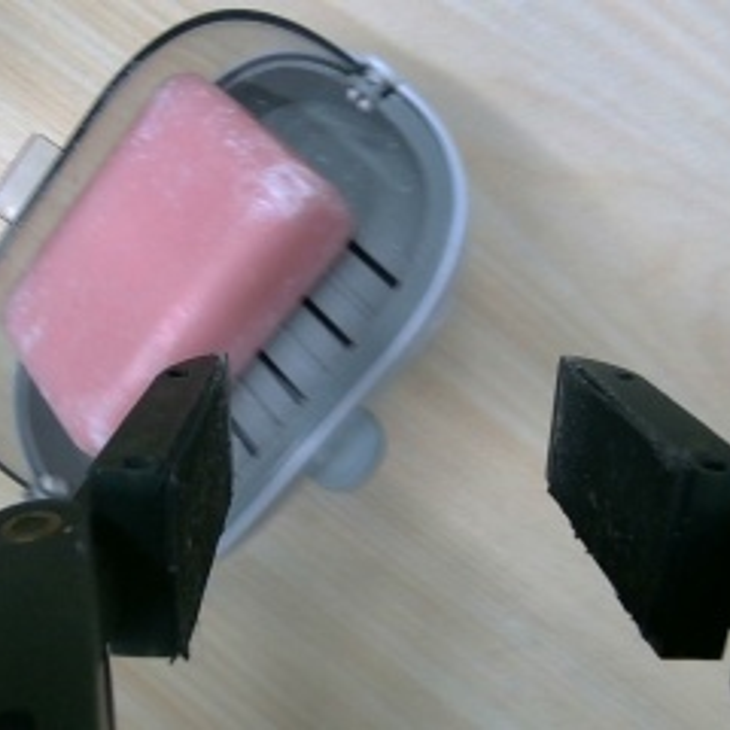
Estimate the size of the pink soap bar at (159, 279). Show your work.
True size ≈ 7.6 cm
Edge pixels: (52, 408), (276, 139)
Size in the image = √((276 − 52)² + (408 − 139)²) = 350 px
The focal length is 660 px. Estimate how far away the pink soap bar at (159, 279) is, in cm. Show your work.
Distance from the camera = focal length × true size / size in the image = 660 × 7.6 / 350 = 14.3 cm
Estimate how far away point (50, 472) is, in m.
0.164
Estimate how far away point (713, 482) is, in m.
0.068
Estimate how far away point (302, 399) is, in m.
0.157
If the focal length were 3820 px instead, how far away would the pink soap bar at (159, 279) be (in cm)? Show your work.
Distance from the camera = focal length × true size / size in the image = 3820 × 7.6 / 350 = 82.9 cm
